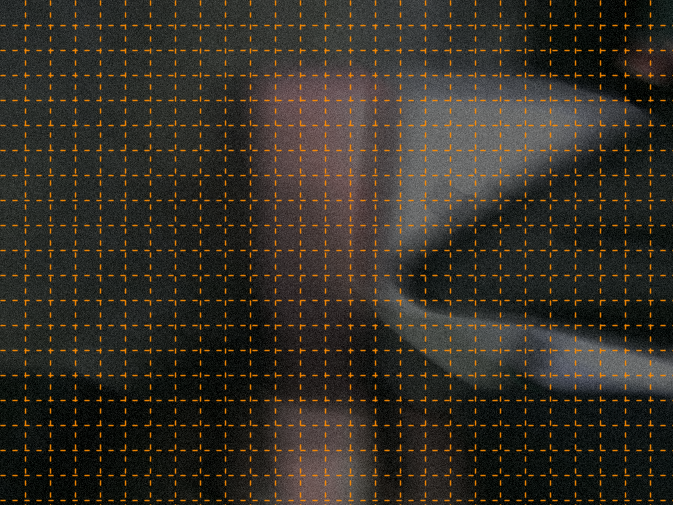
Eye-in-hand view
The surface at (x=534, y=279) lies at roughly 3.7 inches from the camera.
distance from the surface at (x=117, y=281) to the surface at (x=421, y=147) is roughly 3.5 inches
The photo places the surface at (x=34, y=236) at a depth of 3.8 inches.
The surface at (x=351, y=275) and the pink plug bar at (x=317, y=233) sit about 0.6 inches from each other.
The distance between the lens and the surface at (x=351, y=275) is 4.3 inches.
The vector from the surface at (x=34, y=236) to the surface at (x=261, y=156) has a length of 2.3 inches.
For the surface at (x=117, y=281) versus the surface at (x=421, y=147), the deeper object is the surface at (x=117, y=281).
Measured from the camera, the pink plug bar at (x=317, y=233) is 4.0 inches away.
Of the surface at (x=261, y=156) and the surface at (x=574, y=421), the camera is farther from the surface at (x=261, y=156).
